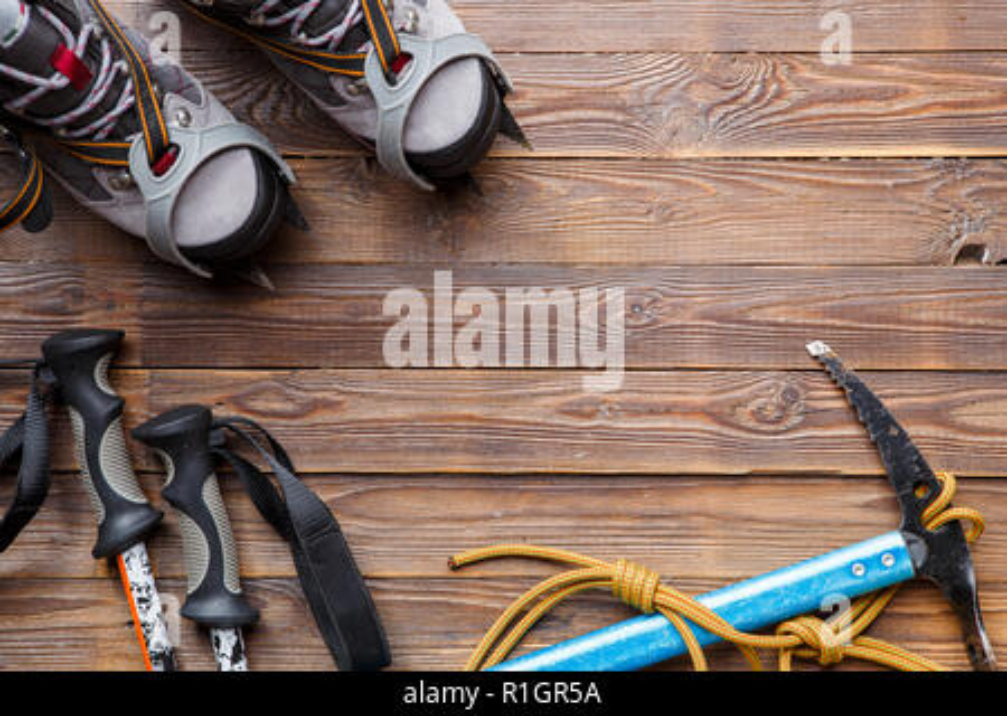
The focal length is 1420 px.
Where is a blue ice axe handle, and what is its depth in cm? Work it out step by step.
Position in the image: (741, 609)
Edges: (495, 667), (920, 547)
Size in the image = sqrt((920 - 495)**2 + (667 - 547)**2) = 442 px
Physical size ~ 30.9 cm
Distance from the camera = focal length * physical size / size in the image = 1420 * 30.9 / 442 = 99.3 cm
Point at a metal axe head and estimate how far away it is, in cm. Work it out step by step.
Position in the image: (914, 502)
Edges: (822, 343), (994, 667)
Size in the image = sqrt((994 - 822)**2 + (667 - 343)**2) = 367 px
Physical size ~ 26.0 cm
Distance from the camera = focal length * physical size / size in the image = 1420 * 26.0 / 367 = 100.6 cm
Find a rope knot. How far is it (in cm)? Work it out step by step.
Position in the image: (820, 638)
Edges: (784, 623), (844, 652)
Size in the image = sqrt((844 - 784)**2 + (652 - 623)**2) = 67 px
Physical size ~ 4.7 cm
Distance from the camera = focal length * physical size / size in the image = 1420 * 4.7 / 67 = 99.6 cm
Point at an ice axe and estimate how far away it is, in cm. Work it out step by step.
Position in the image: (817, 571)
Edges: (495, 670), (956, 522)
Size in the image = sqrt((956 - 495)**2 + (670 - 522)**2) = 484 px
Physical size ~ 33.9 cm
Distance from the camera = focal length * physical size / size in the image = 1420 * 33.9 / 484 = 99.5 cm
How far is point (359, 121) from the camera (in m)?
1.014
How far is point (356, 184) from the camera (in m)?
1.056
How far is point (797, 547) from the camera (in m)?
1.027
